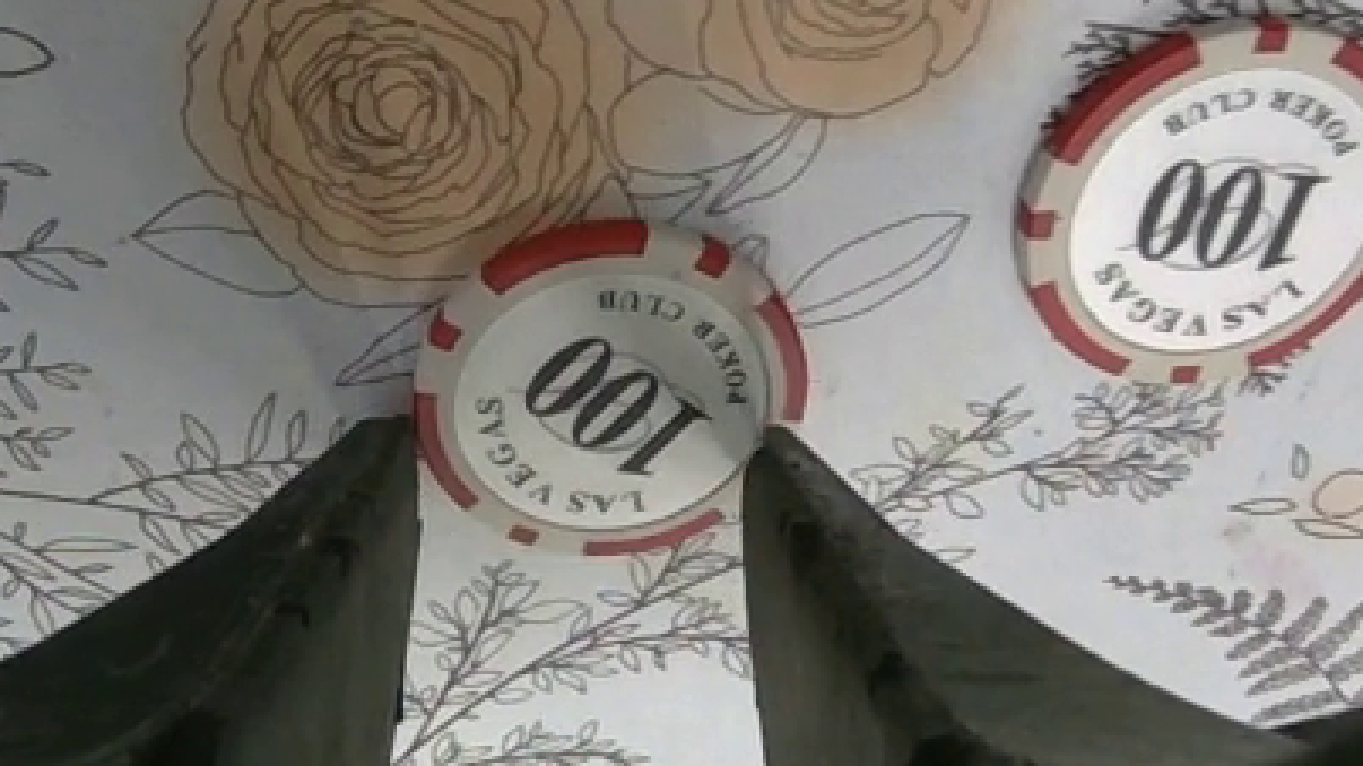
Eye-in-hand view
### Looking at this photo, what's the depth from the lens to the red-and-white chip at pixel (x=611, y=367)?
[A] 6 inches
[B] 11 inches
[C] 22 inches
A

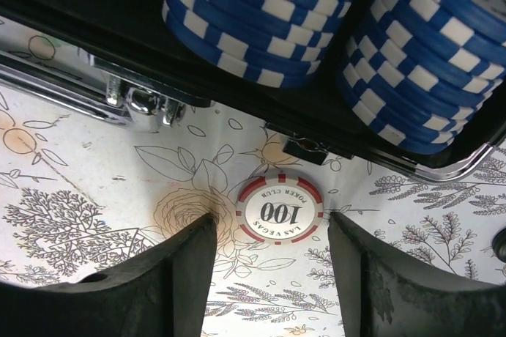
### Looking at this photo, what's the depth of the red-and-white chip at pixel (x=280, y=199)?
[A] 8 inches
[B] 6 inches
B

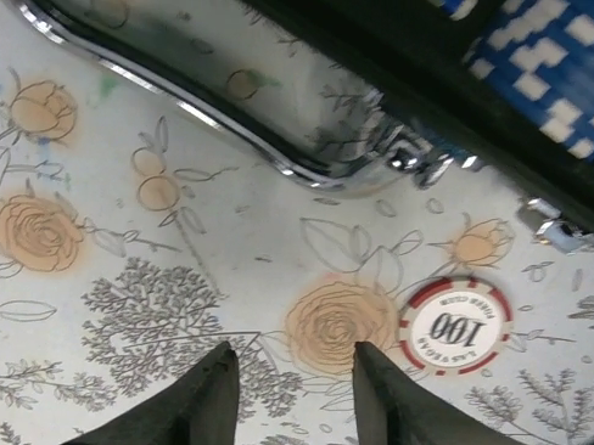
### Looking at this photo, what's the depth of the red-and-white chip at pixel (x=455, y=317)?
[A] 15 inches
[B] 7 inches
B

